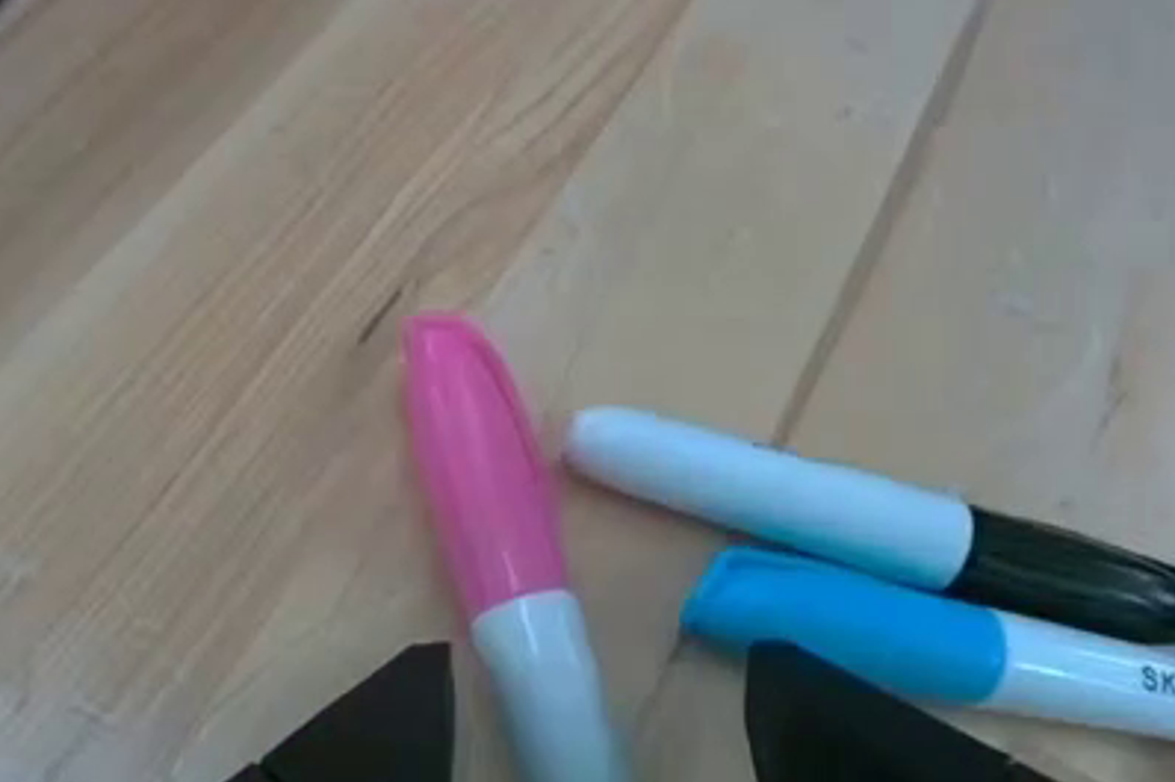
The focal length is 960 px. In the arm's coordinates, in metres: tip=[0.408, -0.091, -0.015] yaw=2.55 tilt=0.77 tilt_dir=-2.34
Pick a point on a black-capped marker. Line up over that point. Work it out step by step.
Black-capped marker: pixel (898, 532)
Where the gripper would land: (608, 692)
Gap right in the picture ~ 0.030 m
Gap up in the picture ~ 0.015 m
Picture right, in the arm's axes = (cos(yaw), sin(yaw)) = (cos(2.55), sin(2.55)) = (-0.830, 0.558)
Picture up, in the arm's axes = (-sin(yaw), cos(yaw)) = (-0.558, -0.830)
Move = gap right * picture right + gap up * picture up = 0.030 * (-0.830, 0.558) + 0.015 * (-0.558, -0.830) = (-0.033, 0.004) m
New position = tip + move = (0.408, -0.091) + (-0.033, 0.004) = (0.375, -0.087) m
Length of the move = sqrt((-0.033)**2 + 0.004**2) = 0.033 m
Already lined up (within 0.02 m)? 0.033 >= 0.02, so no
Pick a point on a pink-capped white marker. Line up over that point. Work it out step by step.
Pink-capped white marker: pixel (509, 618)
Where the gripper would land: (608, 692)
Gap right in the picture ~ -0.014 m
Gap up in the picture ~ 0.003 m
Picture right, in the arm's axes = (cos(yaw), sin(yaw)) = (cos(2.55), sin(2.55)) = (-0.830, 0.558)
Picture up, in the arm's axes = (-sin(yaw), cos(yaw)) = (-0.558, -0.830)
Move = gap right * picture right + gap up * picture up = -0.014 * (-0.830, 0.558) + 0.003 * (-0.558, -0.830) = (0.010, -0.010) m
New position = tip + move = (0.408, -0.091) + (0.010, -0.010) = (0.418, -0.101) m
Length of the move = sqrt(0.010**2 + (-0.010)**2) = 0.014 m
Already lined up (within 0.02 m)? 0.014 < 0.02, so yes
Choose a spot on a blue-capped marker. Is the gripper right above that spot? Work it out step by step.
Blue-capped marker: pixel (987, 650)
Where the gripper would land: (608, 692)
Gap right in the picture ~ 0.039 m
Gap up in the picture ~ 0.002 m
Picture right, in the arm's axes = (cos(yaw), sin(yaw)) = (cos(2.55), sin(2.55)) = (-0.830, 0.558)
Picture up, in the arm's axes = (-sin(yaw), cos(yaw)) = (-0.558, -0.830)
Move = gap right * picture right + gap up * picture up = 0.039 * (-0.830, 0.558) + 0.002 * (-0.558, -0.830) = (-0.033, 0.020) m
New position = tip + move = (0.408, -0.091) + (-0.033, 0.020) = (0.375, -0.071) m
Length of the move = sqrt((-0.033)**2 + 0.020**2) = 0.039 m
Lined up (within 0.02 m)? 0.039 >= 0.02, so no
